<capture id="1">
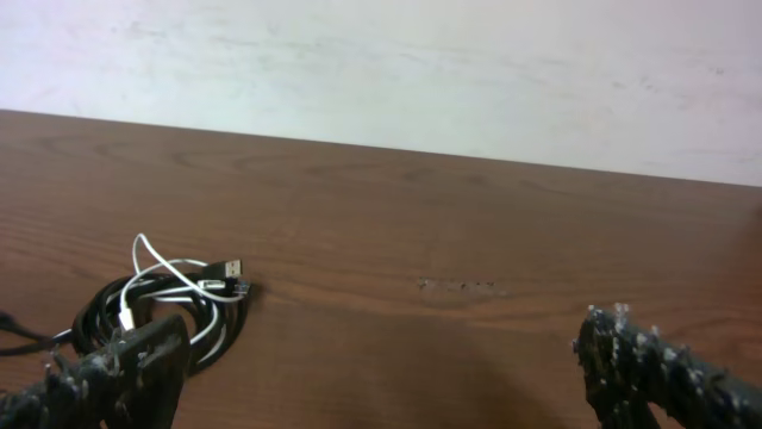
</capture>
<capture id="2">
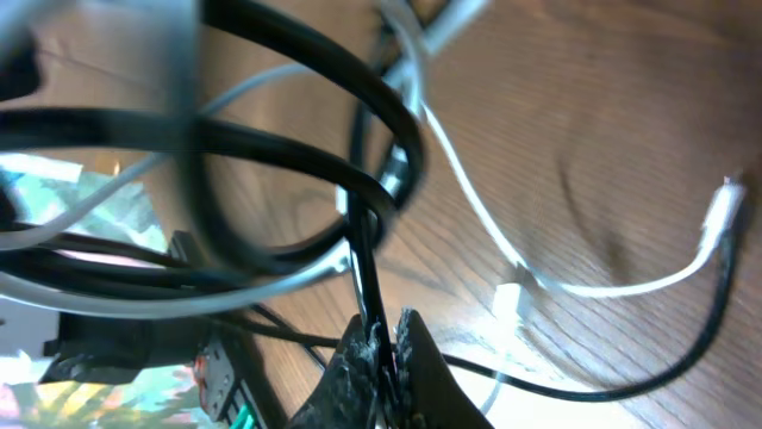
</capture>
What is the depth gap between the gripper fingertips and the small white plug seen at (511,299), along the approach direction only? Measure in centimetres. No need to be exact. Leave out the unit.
11
